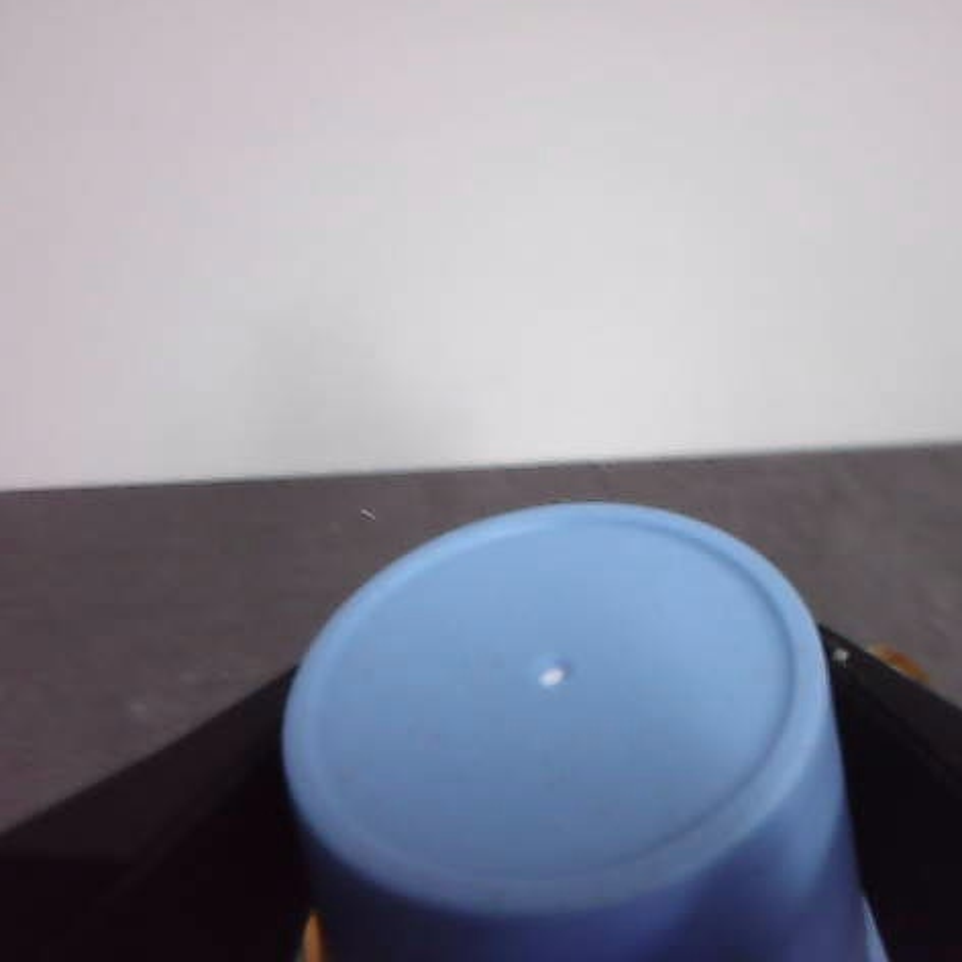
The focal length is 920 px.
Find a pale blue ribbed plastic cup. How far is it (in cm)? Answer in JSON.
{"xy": [563, 738], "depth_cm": 8.9}
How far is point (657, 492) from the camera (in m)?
0.79
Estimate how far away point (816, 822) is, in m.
0.09
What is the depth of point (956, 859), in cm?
9.1
